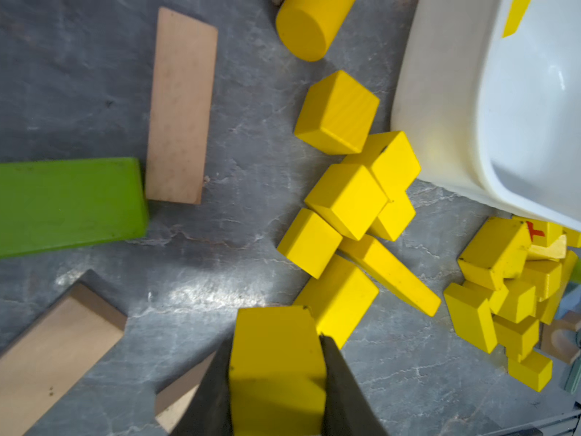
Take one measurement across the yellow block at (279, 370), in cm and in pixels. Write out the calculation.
Real size ≈ 2.8 cm
Edge pixels: (229, 370), (326, 370)
Size in pixels = 326 − 229 = 97 px
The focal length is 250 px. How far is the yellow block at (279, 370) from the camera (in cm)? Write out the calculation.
Distance = focal length × real size / size in pixels = 250 × 2.8 / 97 = 7.2 cm
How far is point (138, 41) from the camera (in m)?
0.111
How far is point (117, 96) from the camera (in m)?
0.111
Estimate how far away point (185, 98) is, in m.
0.109
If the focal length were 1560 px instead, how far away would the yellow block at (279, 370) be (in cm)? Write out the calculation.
Distance = focal length × real size / size in pixels = 1560 × 2.8 / 97 = 45.0 cm
